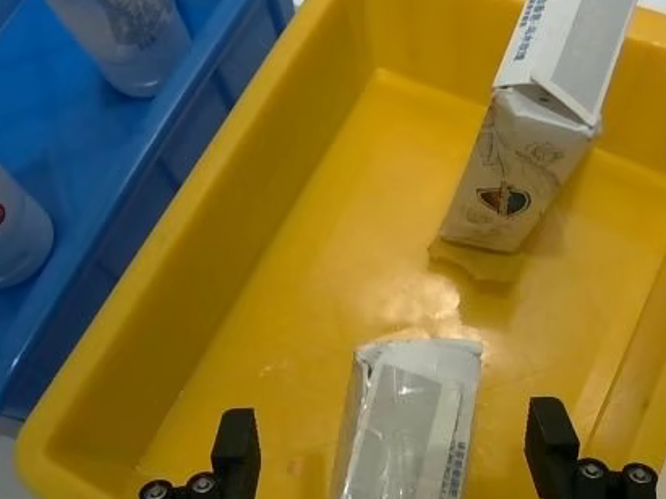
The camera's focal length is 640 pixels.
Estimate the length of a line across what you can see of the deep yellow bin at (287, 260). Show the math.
Real span ≈ 18.0 cm
Edges: (206, 152), (665, 455)
Span in pixels = √((665 − 206)² + (455 − 152)²) = 550 px
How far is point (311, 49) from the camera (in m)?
0.249
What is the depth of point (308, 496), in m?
0.258
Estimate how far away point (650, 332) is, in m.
0.232
